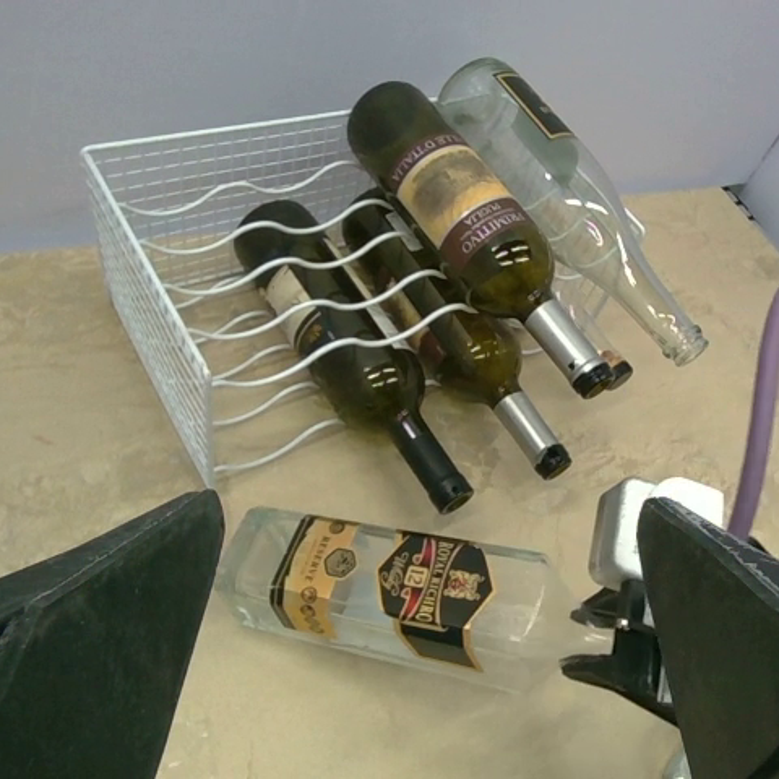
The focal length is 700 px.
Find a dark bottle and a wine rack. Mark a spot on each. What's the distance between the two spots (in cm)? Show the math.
Dark bottle: at (466, 344), depth ≈ 55.6 cm
Wine rack: at (179, 185), depth ≈ 51.3 cm
Gap across the image ≈ 24.1 cm
Depth gap = 55.6 − 51.3 = 4.3 cm
Distance = √(gap across the image² + depth gap²) = √(24.1² + 4.3²) = 24.5 cm
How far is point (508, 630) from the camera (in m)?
0.365
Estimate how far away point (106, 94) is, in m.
0.517
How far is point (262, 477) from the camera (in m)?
0.515
